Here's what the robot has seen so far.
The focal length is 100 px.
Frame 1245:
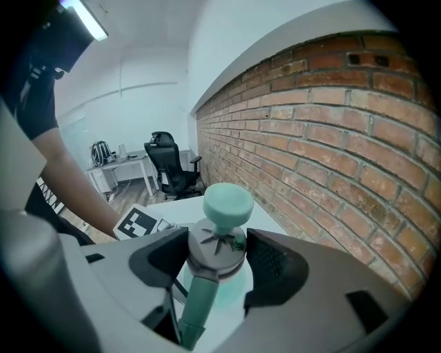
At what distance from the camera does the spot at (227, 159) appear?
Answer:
87.5 cm.
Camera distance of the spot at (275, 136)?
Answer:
38.2 cm.
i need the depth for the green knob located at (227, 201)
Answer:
6.6 cm.
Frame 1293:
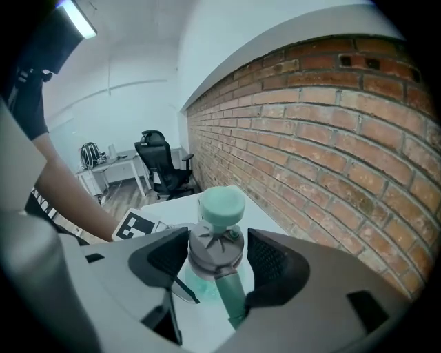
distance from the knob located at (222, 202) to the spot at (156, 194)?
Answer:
195.9 cm.
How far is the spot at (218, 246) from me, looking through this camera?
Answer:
9.2 cm.
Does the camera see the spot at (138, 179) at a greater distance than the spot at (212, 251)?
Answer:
Yes.
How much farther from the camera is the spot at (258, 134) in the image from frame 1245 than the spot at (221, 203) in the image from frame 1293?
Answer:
40.9 cm.
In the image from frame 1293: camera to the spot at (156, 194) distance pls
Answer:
167.9 cm.
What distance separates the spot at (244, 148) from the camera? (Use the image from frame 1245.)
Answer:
60.4 cm.
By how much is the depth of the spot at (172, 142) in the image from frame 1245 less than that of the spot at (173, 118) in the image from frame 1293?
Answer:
89.9 cm.
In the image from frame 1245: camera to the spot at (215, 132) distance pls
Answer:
104.7 cm.
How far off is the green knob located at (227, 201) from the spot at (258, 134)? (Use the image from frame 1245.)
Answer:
51.3 cm.
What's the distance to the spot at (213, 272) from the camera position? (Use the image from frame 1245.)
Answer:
7.7 cm.
